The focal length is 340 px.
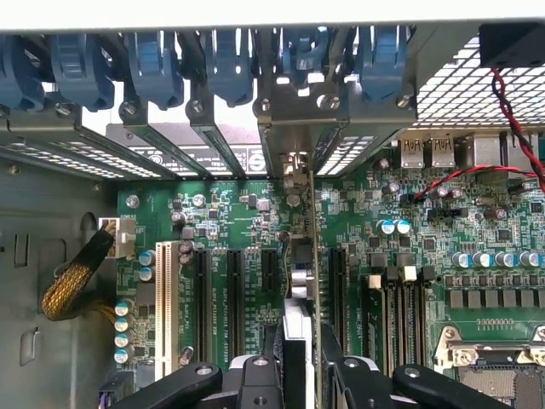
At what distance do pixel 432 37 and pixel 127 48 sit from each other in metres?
0.080

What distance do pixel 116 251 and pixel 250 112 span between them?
5.06 inches

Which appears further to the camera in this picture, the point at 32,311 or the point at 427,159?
the point at 427,159

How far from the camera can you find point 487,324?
20.1 cm

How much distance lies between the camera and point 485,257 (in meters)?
0.196

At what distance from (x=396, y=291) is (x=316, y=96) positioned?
0.472ft

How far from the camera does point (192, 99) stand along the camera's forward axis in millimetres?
99

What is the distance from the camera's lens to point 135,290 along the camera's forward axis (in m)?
0.206

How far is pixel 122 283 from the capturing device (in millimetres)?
207

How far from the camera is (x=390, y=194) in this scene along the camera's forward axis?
0.208 metres

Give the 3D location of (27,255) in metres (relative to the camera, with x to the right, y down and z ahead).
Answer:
(-0.107, 0.021, 0.146)

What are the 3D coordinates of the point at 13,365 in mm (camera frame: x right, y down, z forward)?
(-107, 65, 137)

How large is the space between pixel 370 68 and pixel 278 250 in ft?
0.450

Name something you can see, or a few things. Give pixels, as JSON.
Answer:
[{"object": "gpu", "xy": [300, 282]}]

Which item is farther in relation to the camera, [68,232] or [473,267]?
[473,267]

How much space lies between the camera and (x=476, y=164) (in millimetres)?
180

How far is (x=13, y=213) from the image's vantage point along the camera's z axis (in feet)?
0.452

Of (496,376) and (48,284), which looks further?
(496,376)
